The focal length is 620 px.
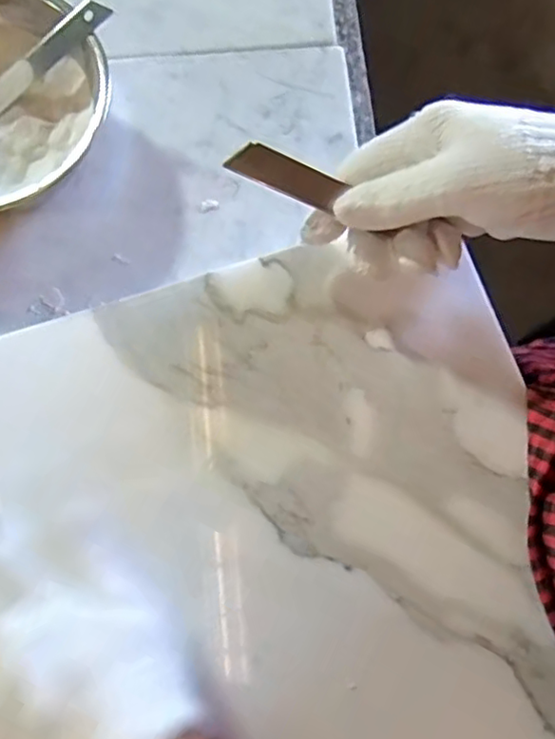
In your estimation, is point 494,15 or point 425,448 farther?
point 494,15

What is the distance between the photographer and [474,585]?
1.120ft

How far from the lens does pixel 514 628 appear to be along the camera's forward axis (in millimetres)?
338

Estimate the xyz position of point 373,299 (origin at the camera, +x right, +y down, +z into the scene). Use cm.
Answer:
(5.5, -4.1, 37.1)

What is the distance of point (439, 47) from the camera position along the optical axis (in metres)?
1.461

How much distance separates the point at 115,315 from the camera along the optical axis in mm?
357

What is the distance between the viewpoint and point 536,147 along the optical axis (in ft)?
0.950

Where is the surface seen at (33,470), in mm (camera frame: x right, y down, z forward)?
(-132, 55, 325)

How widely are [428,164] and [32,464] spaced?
0.842 feet

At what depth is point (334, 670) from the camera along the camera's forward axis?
32.3 centimetres

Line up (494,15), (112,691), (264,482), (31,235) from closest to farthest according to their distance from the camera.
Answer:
(112,691), (264,482), (31,235), (494,15)

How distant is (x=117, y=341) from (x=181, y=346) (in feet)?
0.121

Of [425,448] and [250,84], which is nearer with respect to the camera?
[425,448]

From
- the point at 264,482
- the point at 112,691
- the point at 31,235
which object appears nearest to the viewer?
the point at 112,691

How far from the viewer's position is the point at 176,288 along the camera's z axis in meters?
0.366

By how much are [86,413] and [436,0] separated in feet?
4.866

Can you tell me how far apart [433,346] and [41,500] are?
23.5 cm

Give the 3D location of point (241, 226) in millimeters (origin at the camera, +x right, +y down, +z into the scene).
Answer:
(-23, -90, 390)

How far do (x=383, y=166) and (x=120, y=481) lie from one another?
216mm

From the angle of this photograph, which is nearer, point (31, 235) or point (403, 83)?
point (31, 235)

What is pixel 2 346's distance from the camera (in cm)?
34.6

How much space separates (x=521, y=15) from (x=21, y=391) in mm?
1498

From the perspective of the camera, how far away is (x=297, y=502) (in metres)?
0.343
